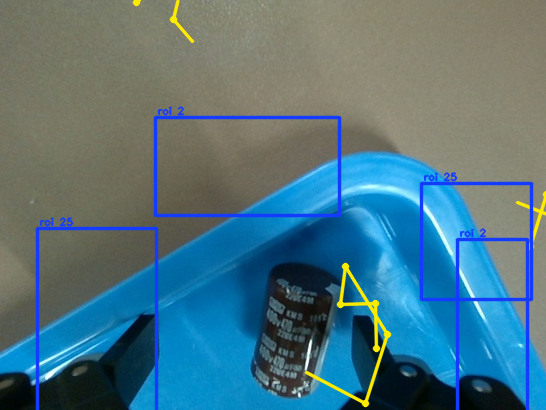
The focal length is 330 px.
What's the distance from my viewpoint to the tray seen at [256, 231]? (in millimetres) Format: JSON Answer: {"answer_mm": 116}
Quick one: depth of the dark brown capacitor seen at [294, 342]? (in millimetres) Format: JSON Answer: {"answer_mm": 127}
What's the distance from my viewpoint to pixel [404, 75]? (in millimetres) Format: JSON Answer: {"answer_mm": 130}
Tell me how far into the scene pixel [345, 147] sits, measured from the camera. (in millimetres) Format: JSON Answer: {"answer_mm": 138}
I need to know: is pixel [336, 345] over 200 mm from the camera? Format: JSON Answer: {"answer": false}
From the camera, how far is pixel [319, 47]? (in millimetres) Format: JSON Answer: {"answer_mm": 128}
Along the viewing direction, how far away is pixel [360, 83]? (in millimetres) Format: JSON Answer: {"answer_mm": 131}
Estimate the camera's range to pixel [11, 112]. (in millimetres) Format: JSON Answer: {"answer_mm": 137}
